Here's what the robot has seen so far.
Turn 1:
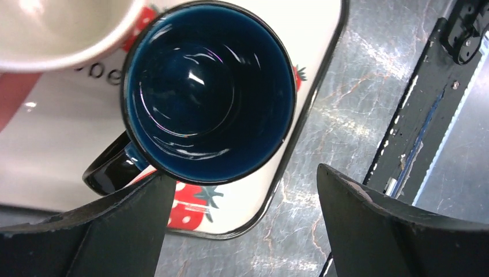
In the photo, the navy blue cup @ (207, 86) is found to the left of the gripper.
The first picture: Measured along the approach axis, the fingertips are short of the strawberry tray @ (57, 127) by 3.3 cm.
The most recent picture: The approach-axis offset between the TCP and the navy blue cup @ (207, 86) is 4.8 cm.
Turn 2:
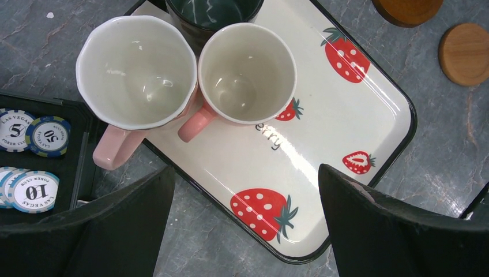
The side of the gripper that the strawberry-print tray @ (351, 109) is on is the right.
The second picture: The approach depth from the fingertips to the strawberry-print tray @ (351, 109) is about 15.6 cm.
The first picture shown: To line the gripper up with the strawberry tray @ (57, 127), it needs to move 12.7 cm to the left.
